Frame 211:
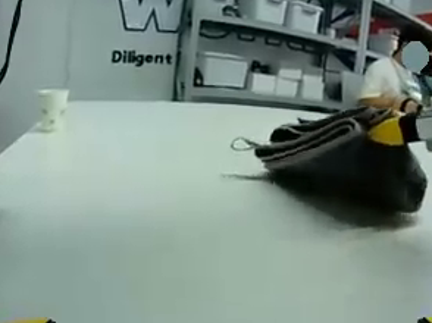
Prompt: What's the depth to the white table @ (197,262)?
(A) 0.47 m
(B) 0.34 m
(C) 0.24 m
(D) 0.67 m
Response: C

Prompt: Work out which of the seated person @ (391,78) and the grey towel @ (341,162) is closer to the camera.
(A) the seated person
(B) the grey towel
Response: B

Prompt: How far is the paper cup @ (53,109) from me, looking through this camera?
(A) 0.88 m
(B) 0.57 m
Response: B

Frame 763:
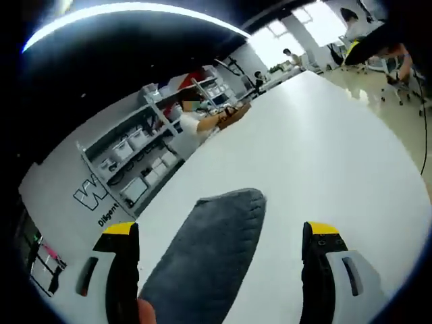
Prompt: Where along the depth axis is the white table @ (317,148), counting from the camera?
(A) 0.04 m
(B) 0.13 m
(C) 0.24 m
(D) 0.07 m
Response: C

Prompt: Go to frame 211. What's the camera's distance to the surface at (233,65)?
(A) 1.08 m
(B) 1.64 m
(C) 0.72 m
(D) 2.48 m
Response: D

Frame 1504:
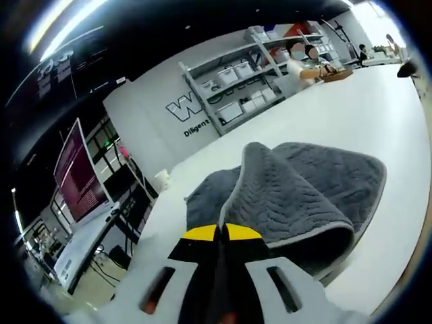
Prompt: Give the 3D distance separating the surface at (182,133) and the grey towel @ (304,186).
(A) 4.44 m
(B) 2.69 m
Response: B

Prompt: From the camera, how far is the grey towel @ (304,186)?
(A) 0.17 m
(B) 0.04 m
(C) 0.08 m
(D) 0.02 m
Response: A

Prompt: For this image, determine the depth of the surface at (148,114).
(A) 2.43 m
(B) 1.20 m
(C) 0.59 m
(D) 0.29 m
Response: A

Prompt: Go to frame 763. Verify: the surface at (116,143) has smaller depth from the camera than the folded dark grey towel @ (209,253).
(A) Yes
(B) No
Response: B

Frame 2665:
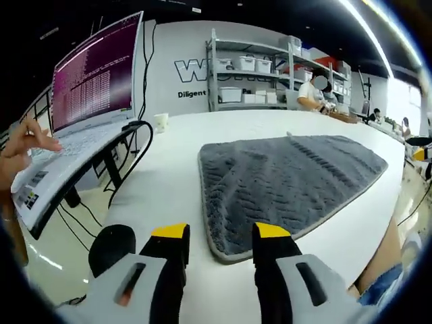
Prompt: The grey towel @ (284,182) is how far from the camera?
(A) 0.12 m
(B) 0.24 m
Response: B

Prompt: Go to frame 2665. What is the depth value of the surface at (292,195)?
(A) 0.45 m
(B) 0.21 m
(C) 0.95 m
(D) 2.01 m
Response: B

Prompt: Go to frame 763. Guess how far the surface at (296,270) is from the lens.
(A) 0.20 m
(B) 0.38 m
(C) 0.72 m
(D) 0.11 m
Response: D

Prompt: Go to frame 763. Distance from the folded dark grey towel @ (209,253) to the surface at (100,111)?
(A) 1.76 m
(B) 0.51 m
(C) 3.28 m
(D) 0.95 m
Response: C

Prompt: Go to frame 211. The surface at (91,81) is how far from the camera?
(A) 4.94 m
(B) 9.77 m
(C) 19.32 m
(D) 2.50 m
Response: D

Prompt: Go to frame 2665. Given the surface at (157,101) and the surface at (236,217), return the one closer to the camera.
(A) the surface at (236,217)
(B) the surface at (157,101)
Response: A

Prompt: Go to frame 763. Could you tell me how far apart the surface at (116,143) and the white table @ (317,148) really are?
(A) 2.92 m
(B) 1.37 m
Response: A

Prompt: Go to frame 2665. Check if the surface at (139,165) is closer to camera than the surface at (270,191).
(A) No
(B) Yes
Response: A

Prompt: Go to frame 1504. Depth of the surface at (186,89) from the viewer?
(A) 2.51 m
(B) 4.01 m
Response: A

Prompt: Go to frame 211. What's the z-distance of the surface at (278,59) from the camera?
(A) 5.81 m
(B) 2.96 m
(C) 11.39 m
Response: B

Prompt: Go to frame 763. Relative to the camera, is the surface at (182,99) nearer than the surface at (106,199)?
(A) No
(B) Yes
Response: B

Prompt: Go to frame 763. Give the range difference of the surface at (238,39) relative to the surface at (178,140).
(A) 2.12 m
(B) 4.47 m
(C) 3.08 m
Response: A

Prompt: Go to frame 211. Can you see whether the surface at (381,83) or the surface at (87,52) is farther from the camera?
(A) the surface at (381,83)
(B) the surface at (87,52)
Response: B

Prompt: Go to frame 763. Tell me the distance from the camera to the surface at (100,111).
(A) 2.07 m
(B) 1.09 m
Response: A

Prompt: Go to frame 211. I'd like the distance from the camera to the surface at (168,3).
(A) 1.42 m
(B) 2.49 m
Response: B

